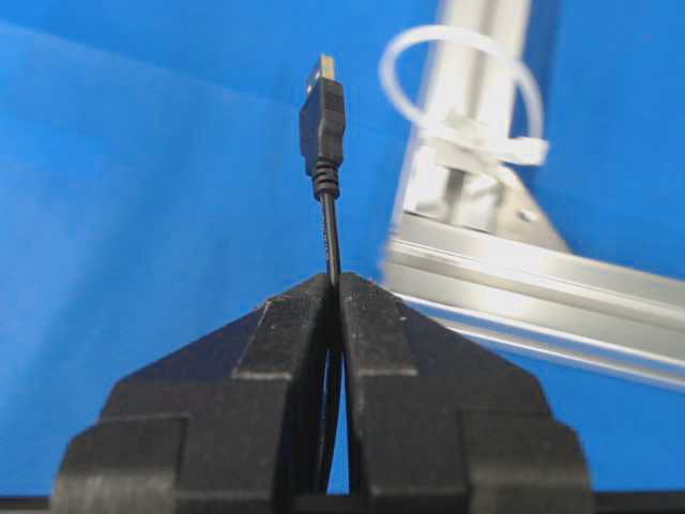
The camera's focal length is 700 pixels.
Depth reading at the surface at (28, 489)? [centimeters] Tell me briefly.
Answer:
21.0 centimetres.
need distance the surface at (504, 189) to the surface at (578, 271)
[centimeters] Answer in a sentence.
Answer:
It's about 3.8 centimetres.
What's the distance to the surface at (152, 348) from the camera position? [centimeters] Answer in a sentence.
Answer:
I'd estimate 23.2 centimetres.
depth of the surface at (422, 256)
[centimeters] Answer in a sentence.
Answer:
The depth is 22.9 centimetres.
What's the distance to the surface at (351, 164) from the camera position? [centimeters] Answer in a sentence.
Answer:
It's 26.8 centimetres away.
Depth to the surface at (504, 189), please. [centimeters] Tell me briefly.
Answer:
Approximately 24.2 centimetres.
